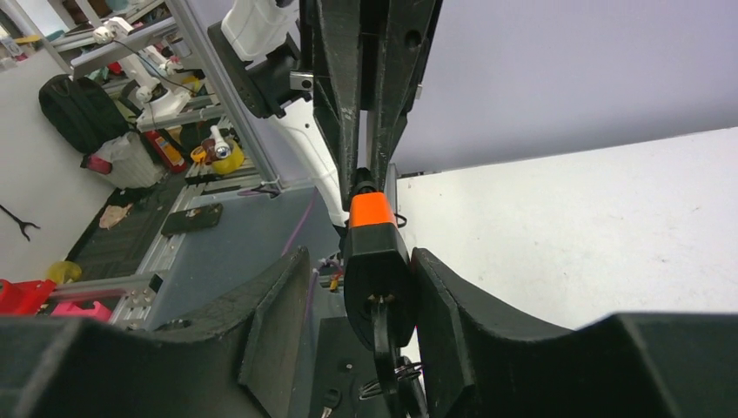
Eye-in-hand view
From the lens, pixel (36, 185) is about 2.095 m away.
The distance from the camera to pixel (28, 172) is 2.065 m.
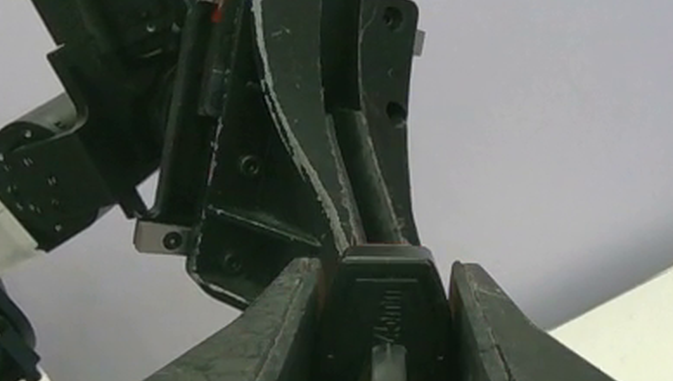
From the lens, pixel (473, 321) is about 0.111 m away.
The distance from the camera to pixel (253, 361) is 0.097 m.
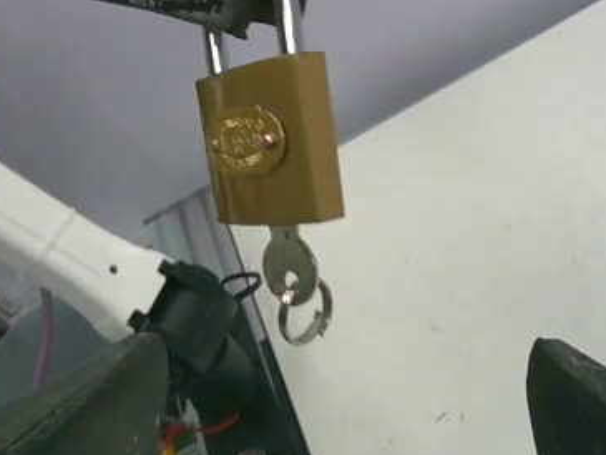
From the lens, pixel (598, 181) is about 0.631 m away.
The distance from the camera to pixel (263, 389) is 0.631 m.
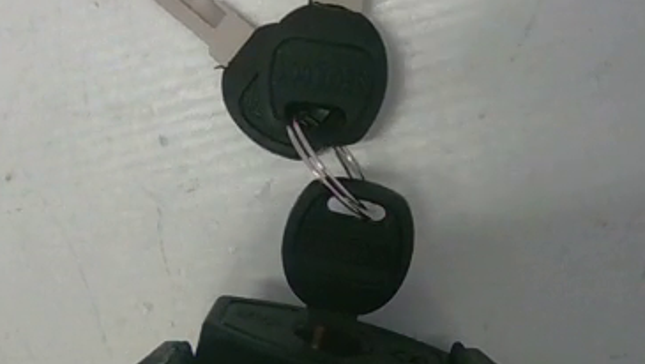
From the lens, pixel (386, 340) is about 0.143 m away.
The distance from the camera to pixel (387, 265) is 0.138 m.
